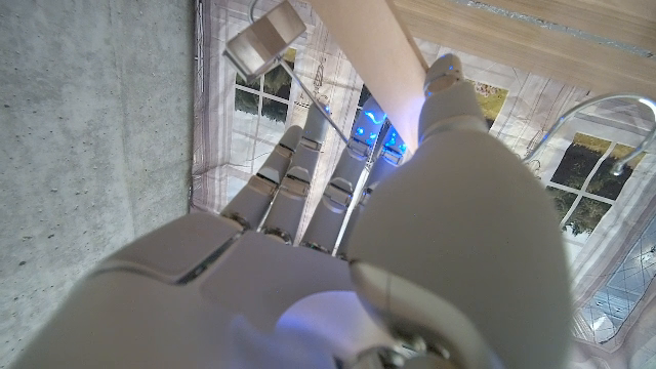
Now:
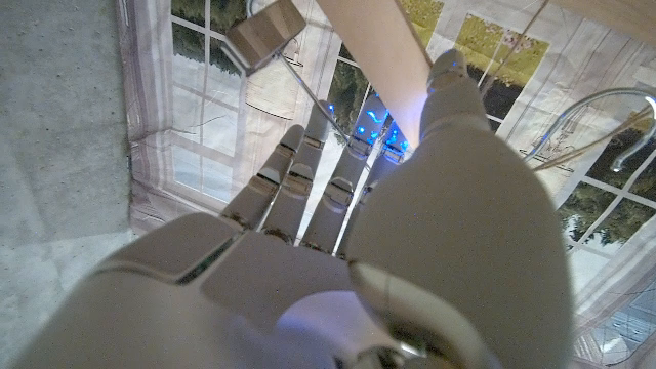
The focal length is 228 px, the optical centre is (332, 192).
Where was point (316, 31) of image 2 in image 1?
[340, 90]
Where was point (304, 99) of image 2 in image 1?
[333, 137]
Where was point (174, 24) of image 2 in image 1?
[237, 89]
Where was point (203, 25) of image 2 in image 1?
[258, 89]
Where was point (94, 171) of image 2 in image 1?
[167, 200]
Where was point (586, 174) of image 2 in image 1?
[551, 180]
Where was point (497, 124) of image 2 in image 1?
hidden
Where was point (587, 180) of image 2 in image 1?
[553, 185]
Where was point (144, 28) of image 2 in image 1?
[214, 93]
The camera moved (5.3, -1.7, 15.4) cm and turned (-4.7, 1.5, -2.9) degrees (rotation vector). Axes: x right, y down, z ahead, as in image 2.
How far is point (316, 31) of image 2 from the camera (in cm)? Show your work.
In image 1: (340, 90)
Lens distortion: small, but non-square pixels can throw off triangulation
Depth ≈ 43.6 cm
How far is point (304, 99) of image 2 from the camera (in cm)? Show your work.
In image 1: (333, 137)
Lens distortion: small, but non-square pixels can throw off triangulation
Depth ≈ 48.9 cm
